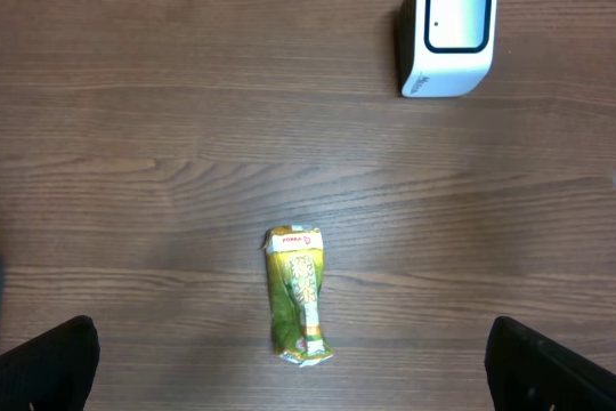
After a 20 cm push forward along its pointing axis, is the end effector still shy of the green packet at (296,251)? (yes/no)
yes
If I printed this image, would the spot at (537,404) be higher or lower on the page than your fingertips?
lower
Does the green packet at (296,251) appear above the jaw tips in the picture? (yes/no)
yes
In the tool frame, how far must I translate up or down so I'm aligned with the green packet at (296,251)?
down 13.1 cm
